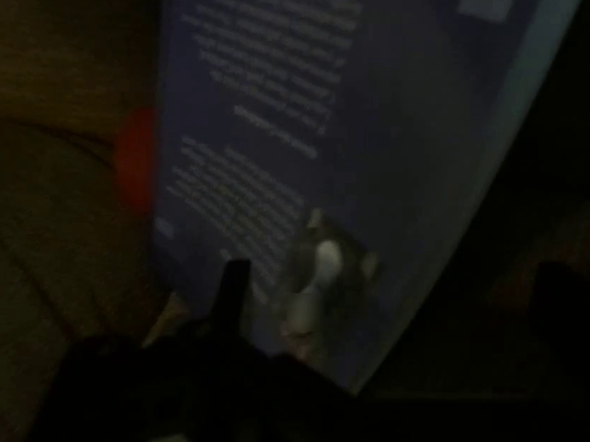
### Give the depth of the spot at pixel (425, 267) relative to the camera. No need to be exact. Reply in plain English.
I'd estimate 0.16 m.

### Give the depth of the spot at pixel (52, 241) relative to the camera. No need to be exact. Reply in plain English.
I'd estimate 0.32 m.

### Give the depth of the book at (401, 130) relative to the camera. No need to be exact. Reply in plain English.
I'd estimate 0.15 m.

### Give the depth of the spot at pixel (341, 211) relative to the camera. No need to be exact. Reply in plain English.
I'd estimate 0.17 m.

